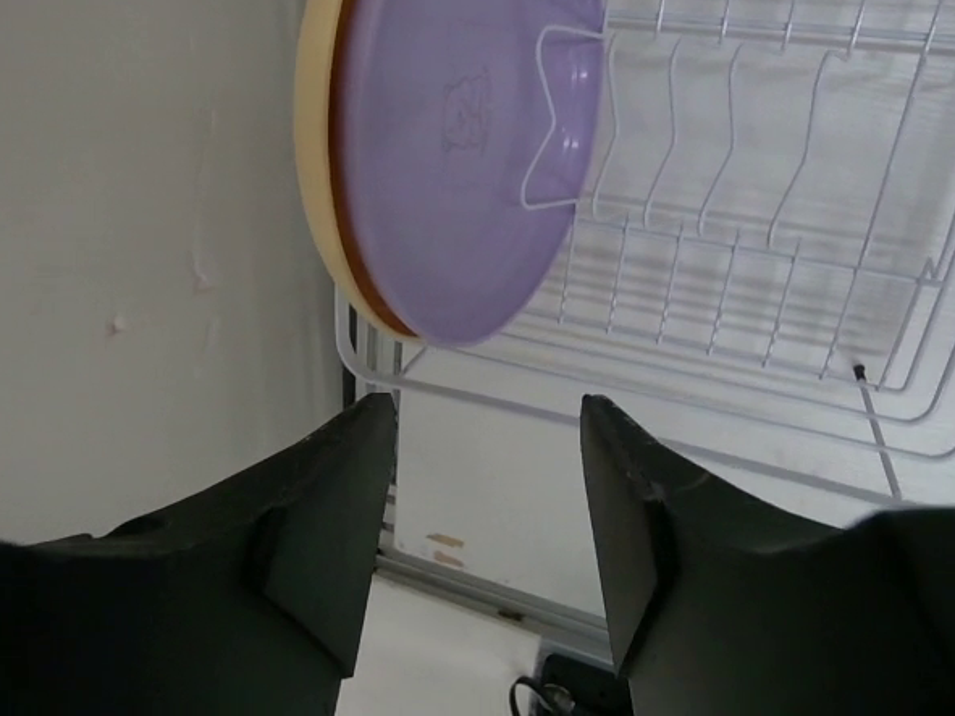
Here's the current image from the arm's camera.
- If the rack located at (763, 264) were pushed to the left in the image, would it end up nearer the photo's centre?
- Yes
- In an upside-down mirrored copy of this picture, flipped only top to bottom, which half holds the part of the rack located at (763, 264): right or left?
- Right
